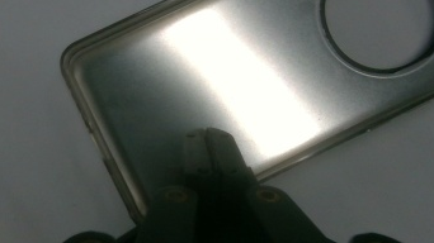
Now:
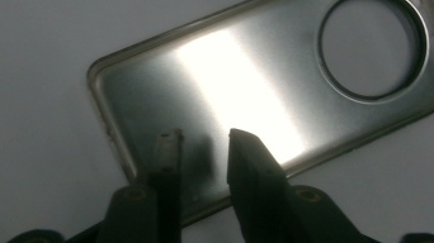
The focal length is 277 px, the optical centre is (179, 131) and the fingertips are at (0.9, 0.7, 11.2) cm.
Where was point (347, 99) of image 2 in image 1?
[357, 74]
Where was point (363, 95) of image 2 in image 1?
[377, 68]
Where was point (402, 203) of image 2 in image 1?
out of view
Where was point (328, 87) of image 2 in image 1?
[334, 62]
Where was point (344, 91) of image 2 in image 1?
[354, 65]
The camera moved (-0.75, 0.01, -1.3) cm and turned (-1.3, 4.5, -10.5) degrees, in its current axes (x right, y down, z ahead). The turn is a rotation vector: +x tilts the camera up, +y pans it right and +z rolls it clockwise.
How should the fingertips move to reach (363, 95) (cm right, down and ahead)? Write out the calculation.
Match in image 1: (377, 68)
Lens distortion: small
With the camera's turn undone = (377, 68) rotated by (1.3, -4.5, 10.5) degrees = (355, 98)
Disparity in x = 355 - 363 = -8 px, too small to triangulate
Depth ~ 15.1 cm
Right of the camera = (x - centre x) * depth / focal length = (363 - 179) * 15.1 / 277 = 10.0 cm
Down from the camera = (y - centre y) * depth / focal length = (95 - 131) * 15.1 / 277 = -2.0 cm
From the fingertips = (right, down, depth) - fingertips = (10.0, -2.0, 15.1) - (0.9, 0.7, 11.2) = (9.1, -2.7, 3.9) cm
Is that point where the fingertips would close? no
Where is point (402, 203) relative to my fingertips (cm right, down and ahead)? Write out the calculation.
Match in image 1: out of view, so can't triangulate
Depth ~ 15.5 cm
Right of the camera = (x - centre x) * depth / focal length = (402 - 179) * 15.5 / 277 = 12.5 cm
Down from the camera = (y - centre y) * depth / focal length = (203 - 131) * 15.5 / 277 = 4.0 cm
From the fingertips = (right, down, depth) - fingertips = (12.5, 4.0, 15.5) - (0.9, 0.7, 11.2) = (11.6, 3.3, 4.3) cm
Is that point where the fingertips would close? no
